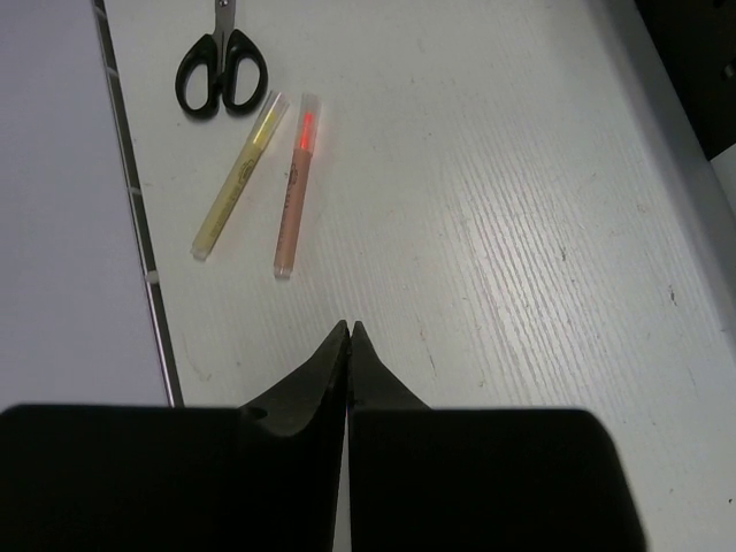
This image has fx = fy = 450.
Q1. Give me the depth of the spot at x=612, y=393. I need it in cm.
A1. Roughly 24.5 cm

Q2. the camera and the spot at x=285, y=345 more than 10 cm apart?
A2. Yep

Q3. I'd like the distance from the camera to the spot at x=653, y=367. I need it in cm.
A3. Roughly 24.4 cm

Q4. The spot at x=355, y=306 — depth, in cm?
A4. Roughly 27.4 cm

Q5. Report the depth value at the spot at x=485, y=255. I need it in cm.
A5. Roughly 26.6 cm

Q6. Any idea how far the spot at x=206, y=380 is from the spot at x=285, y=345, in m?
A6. Roughly 0.056 m

